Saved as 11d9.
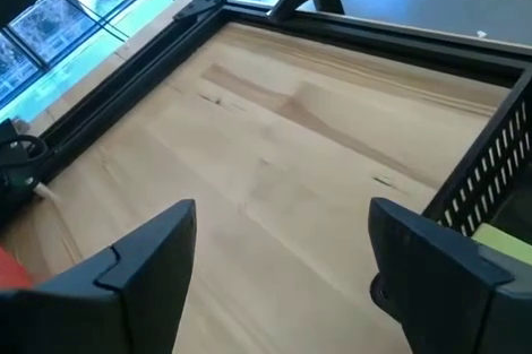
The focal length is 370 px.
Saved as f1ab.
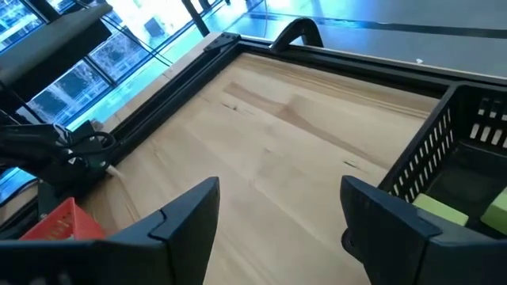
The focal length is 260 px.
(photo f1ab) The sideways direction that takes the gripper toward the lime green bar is right.
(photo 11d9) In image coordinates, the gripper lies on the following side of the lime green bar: left.
